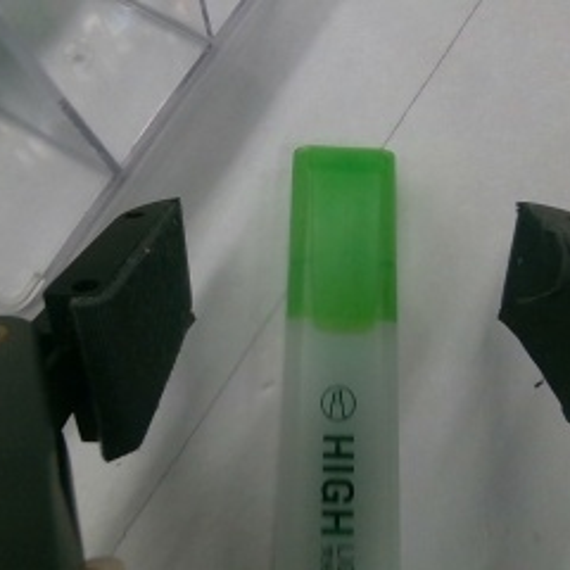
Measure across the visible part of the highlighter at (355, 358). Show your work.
Actual span ≈ 2.3 cm
Edges: (286, 358), (395, 358)
Span in the image = 395 - 286 = 109 px
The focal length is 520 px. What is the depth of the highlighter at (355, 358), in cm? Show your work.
Depth = focal length * actual span / span in the image = 520 * 2.3 / 109 = 11.0 cm
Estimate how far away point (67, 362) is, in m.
0.08
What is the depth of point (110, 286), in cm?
7.6
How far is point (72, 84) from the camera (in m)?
0.13
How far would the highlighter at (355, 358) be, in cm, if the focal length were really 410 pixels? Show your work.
Depth = focal length * actual span / span in the image = 410 * 2.3 / 109 = 8.7 cm
